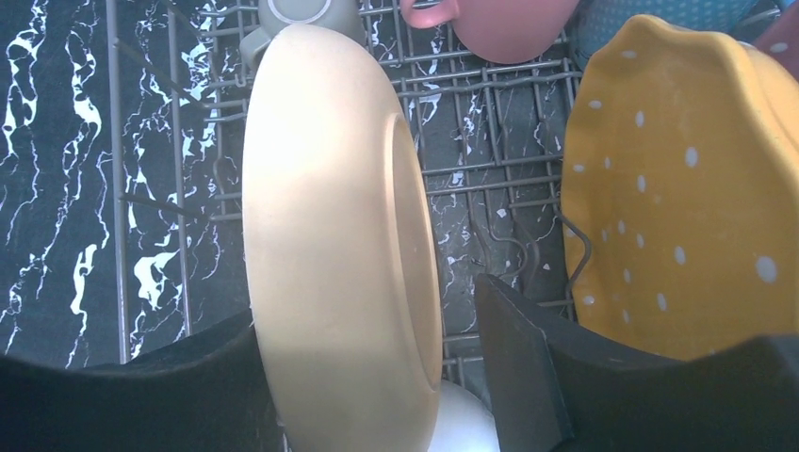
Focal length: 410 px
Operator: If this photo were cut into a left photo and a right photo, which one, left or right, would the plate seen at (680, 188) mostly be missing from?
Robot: left
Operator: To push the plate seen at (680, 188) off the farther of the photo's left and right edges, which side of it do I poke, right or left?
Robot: right
